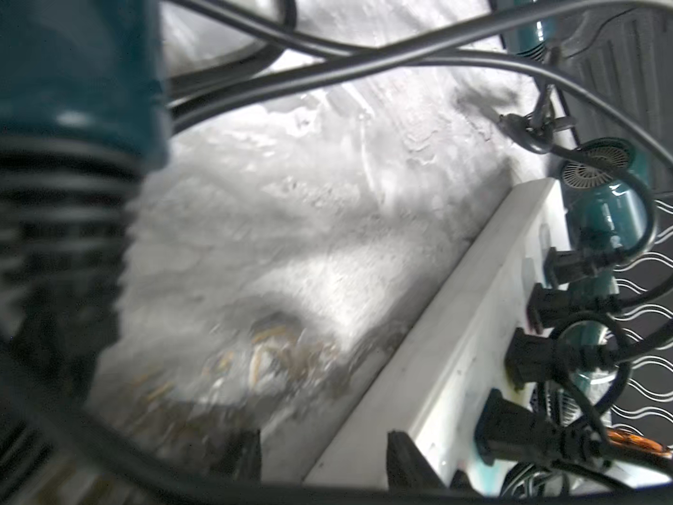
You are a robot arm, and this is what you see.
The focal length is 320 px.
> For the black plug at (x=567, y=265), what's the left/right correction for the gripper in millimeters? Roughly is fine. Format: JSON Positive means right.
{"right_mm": 161}
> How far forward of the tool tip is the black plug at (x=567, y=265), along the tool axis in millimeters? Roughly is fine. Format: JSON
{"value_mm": 128}
